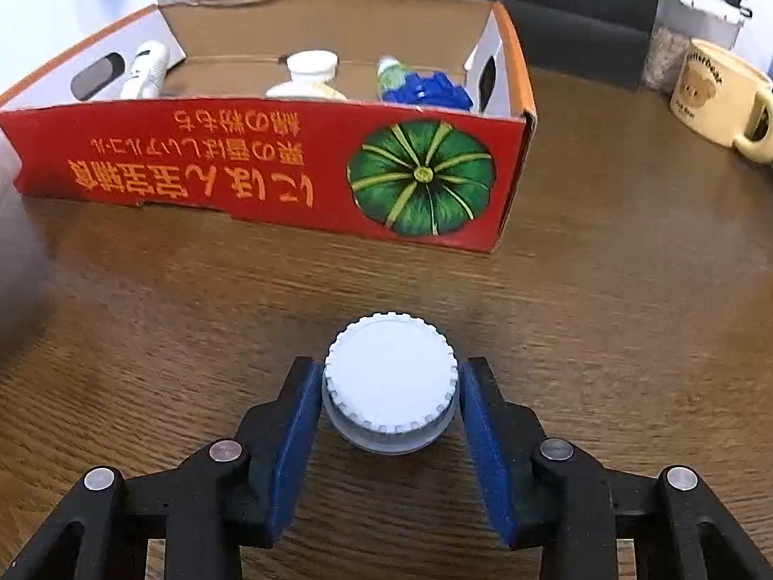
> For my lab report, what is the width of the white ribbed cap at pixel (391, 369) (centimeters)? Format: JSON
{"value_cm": 3.5}
